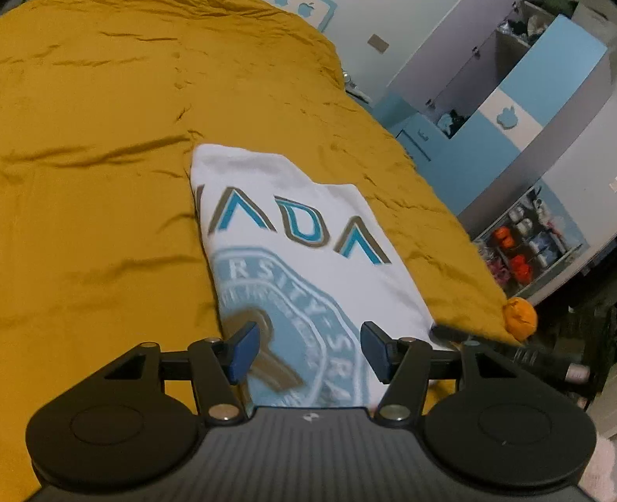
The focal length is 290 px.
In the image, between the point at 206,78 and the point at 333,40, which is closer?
the point at 206,78

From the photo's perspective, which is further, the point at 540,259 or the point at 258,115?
the point at 540,259

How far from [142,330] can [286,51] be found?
1445 mm

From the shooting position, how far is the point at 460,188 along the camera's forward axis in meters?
1.470

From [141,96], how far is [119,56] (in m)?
0.270

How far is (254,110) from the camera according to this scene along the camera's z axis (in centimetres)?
53.0

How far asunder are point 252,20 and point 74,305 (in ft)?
5.224

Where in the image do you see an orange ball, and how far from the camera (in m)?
(520,313), 0.433 m

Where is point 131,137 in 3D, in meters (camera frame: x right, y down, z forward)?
(-0.220, -0.141, 0.291)

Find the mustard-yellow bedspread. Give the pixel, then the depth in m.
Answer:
(93, 160), 0.240 m

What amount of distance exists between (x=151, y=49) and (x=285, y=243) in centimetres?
73.6

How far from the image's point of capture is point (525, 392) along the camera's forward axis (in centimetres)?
5.3

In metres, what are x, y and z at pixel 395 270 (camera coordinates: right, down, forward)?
(0.103, 0.023, 0.332)

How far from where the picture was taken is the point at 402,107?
6.110 ft

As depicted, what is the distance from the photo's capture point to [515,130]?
1.166 metres

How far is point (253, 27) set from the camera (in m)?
1.130

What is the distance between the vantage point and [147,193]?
256 mm

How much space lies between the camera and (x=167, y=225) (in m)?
0.247

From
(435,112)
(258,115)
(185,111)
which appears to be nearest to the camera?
(185,111)
